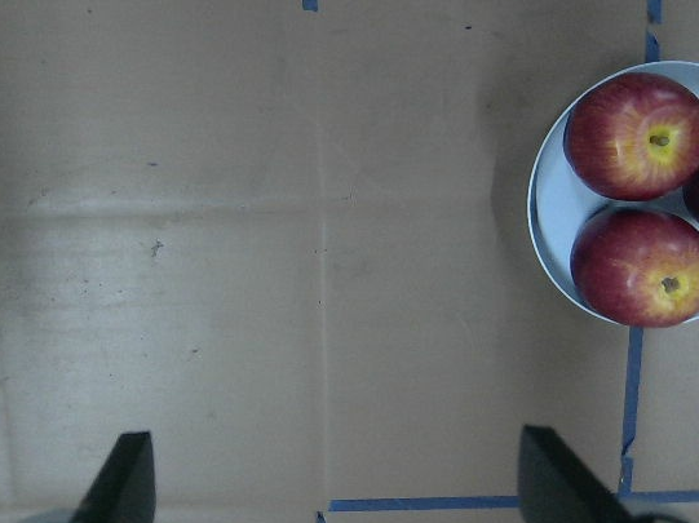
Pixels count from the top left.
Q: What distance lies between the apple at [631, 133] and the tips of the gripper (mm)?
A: Approx. 288 millimeters
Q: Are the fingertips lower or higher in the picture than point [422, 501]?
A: Higher
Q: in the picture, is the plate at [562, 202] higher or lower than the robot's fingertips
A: Higher
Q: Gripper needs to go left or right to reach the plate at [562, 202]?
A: Right
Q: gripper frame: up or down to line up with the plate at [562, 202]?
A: Up
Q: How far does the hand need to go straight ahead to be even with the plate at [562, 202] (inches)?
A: Approx. 10.3 inches
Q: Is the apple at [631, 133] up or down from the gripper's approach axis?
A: Up
